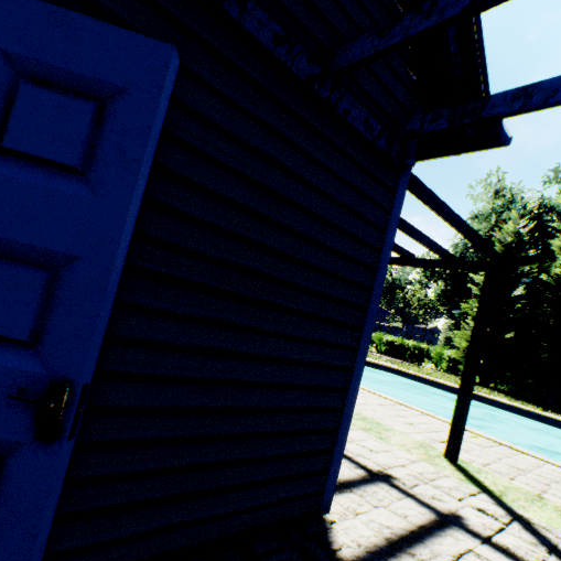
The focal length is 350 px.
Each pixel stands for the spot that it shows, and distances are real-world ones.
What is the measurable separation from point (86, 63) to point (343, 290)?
6.51 feet

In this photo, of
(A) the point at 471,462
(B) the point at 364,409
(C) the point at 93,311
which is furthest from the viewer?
(B) the point at 364,409

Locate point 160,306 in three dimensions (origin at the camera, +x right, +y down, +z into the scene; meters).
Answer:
(-0.59, 0.14, 1.80)

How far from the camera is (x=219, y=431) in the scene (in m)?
2.08

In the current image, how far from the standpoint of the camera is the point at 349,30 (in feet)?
8.04

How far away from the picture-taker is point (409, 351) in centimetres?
3028

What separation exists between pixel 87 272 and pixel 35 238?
0.17 m

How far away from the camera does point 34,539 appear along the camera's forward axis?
1.01 meters

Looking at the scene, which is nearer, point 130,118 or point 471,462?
point 130,118

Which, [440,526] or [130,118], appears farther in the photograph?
[440,526]

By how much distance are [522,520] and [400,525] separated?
1.69 meters

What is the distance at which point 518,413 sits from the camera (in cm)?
1454

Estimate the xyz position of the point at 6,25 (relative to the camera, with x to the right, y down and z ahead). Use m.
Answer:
(-0.78, -0.73, 1.11)

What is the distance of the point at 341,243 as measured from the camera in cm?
258

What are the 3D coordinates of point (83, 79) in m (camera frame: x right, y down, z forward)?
(-0.58, -0.59, 1.12)

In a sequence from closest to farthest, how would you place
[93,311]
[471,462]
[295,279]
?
[93,311] < [295,279] < [471,462]

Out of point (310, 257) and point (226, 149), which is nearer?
point (226, 149)

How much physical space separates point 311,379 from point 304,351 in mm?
240

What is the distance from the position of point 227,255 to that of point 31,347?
109 cm

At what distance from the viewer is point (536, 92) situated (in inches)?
81.1

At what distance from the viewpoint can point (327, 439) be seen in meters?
2.69

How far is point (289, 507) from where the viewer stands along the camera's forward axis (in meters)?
2.49

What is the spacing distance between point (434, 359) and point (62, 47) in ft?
105
